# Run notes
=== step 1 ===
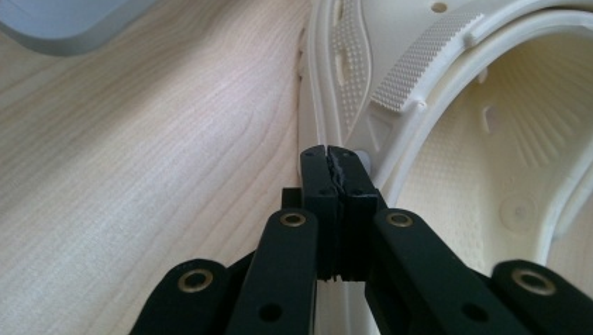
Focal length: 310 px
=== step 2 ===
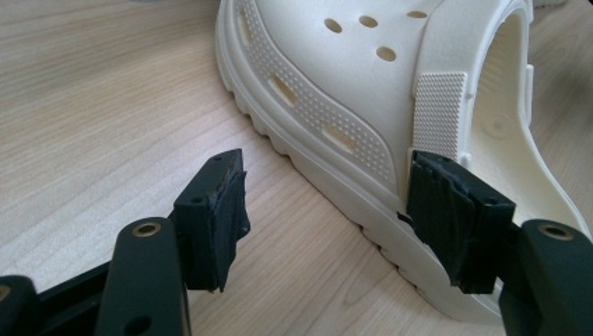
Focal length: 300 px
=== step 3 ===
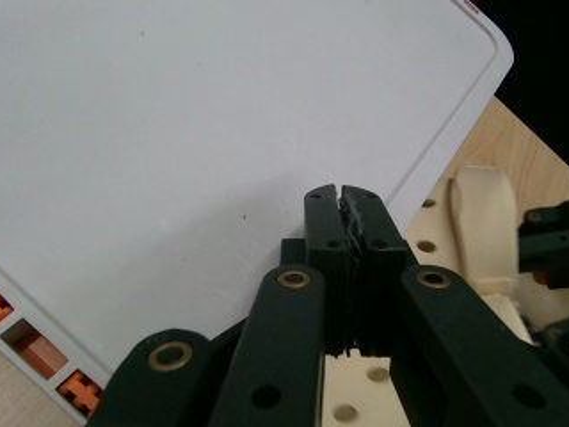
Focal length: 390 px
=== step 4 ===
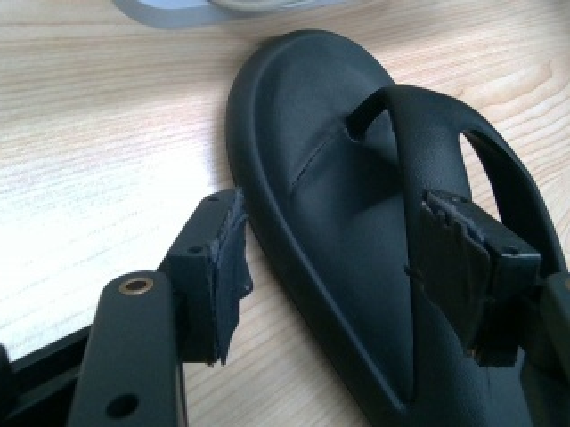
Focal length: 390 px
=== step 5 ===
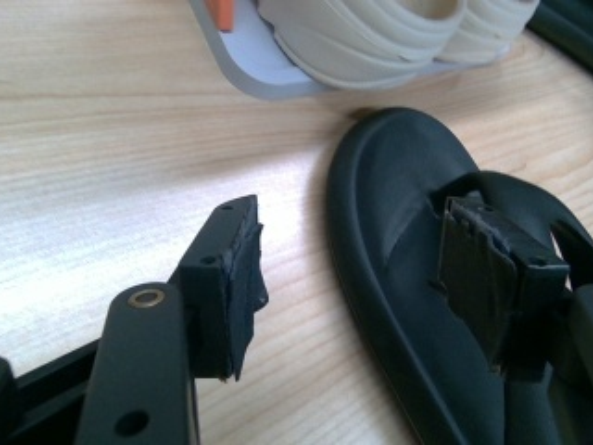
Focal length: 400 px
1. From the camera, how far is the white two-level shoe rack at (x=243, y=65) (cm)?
18.6
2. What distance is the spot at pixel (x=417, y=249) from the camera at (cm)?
18.9
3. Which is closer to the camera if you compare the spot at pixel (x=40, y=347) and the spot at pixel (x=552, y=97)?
spot at pixel (x=40, y=347)
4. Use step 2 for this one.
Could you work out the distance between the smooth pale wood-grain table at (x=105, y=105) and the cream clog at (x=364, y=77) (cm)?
12.8
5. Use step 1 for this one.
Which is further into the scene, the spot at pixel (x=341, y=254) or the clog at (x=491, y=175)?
clog at (x=491, y=175)
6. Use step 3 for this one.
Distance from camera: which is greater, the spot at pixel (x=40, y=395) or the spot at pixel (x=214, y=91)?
spot at pixel (x=40, y=395)
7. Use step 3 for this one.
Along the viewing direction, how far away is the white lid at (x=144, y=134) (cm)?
10.9
